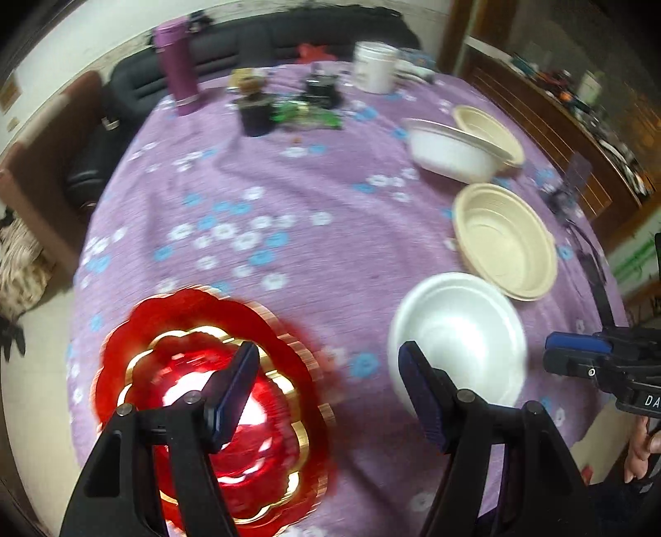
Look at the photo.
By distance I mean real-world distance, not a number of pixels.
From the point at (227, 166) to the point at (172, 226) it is 0.113 m.
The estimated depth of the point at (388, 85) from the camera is 0.411 m.
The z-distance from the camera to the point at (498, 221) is 0.275 m.
